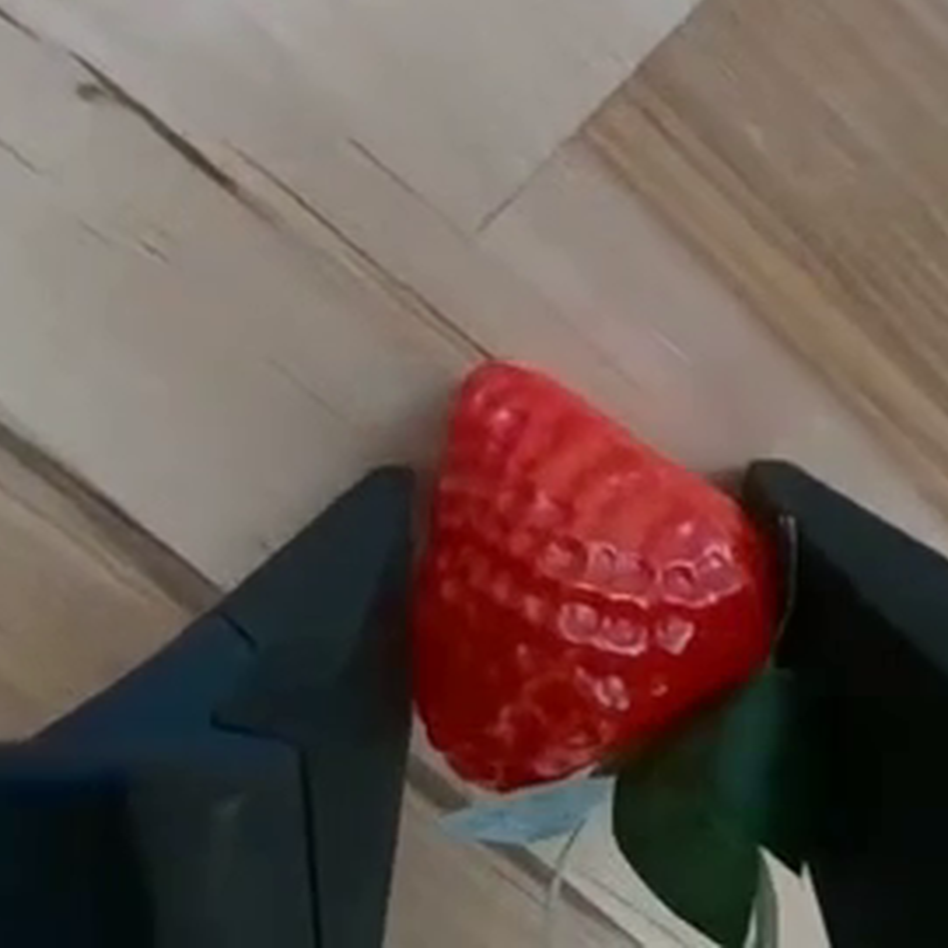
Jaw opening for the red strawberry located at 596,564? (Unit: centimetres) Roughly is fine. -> 3 centimetres
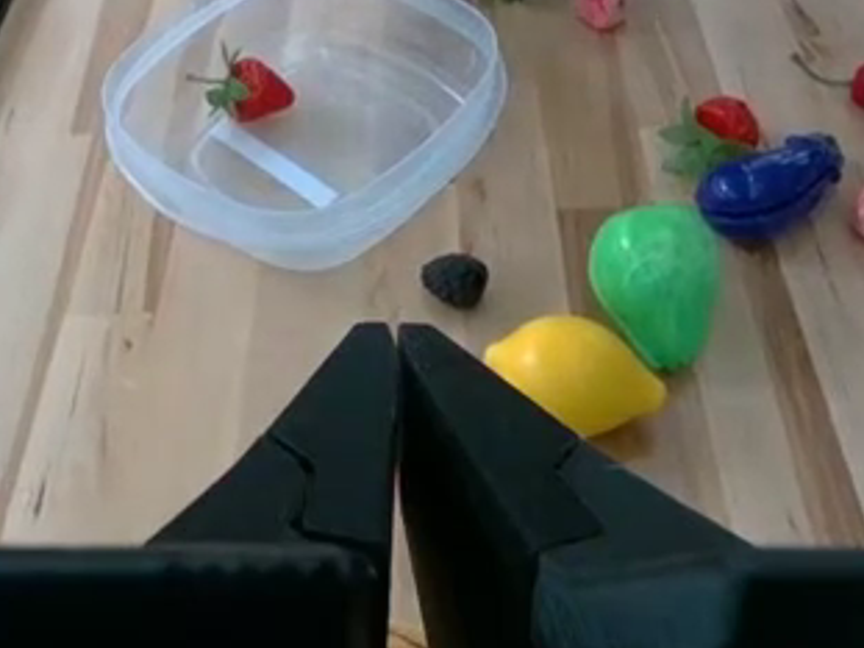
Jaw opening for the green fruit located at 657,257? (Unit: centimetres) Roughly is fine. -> 4 centimetres
